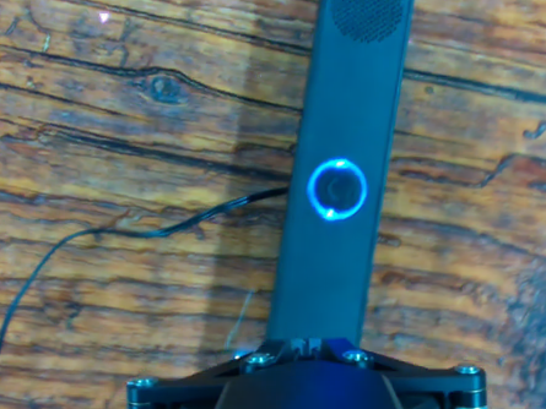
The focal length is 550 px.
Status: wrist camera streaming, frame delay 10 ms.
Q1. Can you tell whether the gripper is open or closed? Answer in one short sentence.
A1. I can't tell for sure, because the gripper's fingertips aren't clearly visible.

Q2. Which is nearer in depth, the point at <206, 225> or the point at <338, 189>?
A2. The point at <338, 189> is closer to the camera.

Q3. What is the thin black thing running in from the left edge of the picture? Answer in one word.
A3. Cable

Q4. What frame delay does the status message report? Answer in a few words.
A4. 10 ms

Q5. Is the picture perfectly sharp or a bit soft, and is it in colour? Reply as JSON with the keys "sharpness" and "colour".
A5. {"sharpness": "a bit soft", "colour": true}

